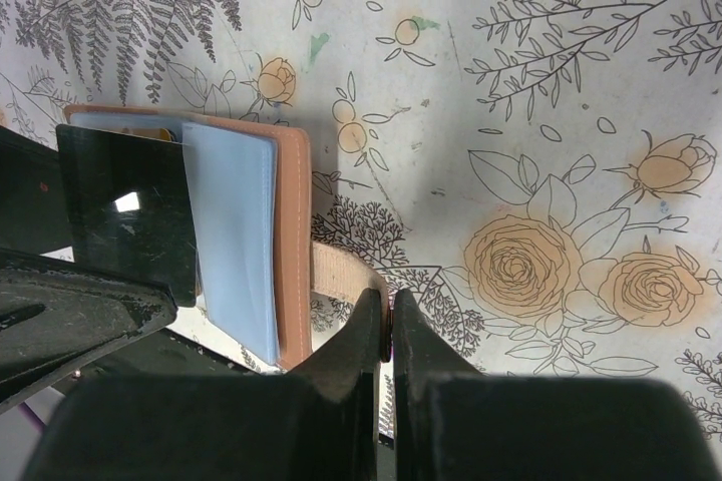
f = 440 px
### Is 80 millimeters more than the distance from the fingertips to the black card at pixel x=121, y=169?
No

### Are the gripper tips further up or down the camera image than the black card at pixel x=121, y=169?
Down

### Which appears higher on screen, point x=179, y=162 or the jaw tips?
Point x=179, y=162

